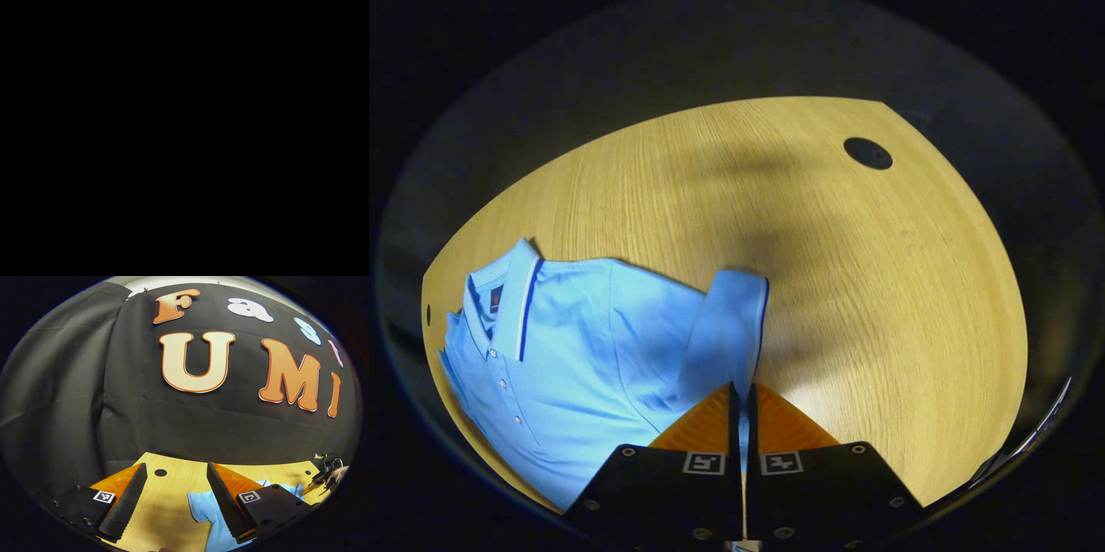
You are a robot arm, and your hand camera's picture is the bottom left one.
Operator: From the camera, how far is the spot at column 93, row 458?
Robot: Approx. 435 millimeters
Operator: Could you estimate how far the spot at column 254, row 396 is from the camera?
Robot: Approx. 428 millimeters
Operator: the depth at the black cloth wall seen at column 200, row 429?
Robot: Approx. 539 millimeters
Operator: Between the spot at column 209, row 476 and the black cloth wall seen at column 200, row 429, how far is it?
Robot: Approx. 412 millimeters
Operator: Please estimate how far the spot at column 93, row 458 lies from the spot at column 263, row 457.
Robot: Approx. 864 millimeters
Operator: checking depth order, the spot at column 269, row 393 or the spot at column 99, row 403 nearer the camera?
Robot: The spot at column 269, row 393
